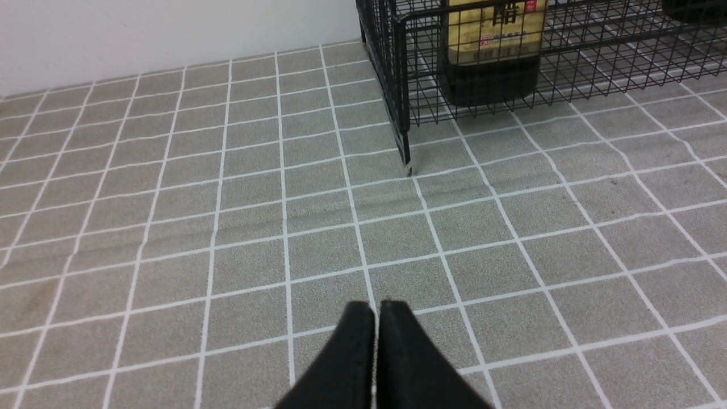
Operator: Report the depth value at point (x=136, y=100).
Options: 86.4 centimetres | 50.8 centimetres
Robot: 50.8 centimetres
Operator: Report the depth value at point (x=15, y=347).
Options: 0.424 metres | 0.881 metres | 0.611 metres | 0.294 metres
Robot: 0.294 metres
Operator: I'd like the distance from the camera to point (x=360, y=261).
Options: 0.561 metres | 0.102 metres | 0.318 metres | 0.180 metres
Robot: 0.318 metres
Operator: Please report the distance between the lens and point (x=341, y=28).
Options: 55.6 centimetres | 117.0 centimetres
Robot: 55.6 centimetres
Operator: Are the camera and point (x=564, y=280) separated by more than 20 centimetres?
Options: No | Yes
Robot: Yes
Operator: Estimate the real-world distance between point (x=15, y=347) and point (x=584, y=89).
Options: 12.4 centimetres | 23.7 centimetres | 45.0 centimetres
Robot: 45.0 centimetres
